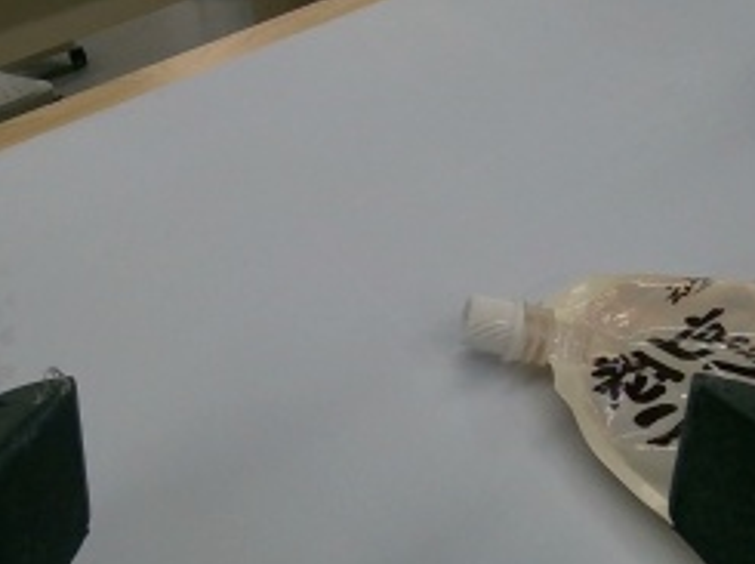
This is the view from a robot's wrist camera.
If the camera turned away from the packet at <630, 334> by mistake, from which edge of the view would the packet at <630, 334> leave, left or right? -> right
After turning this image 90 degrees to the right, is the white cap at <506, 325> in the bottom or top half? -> bottom
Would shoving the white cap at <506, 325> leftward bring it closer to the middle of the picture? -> yes
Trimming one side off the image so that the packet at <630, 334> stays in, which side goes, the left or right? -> left
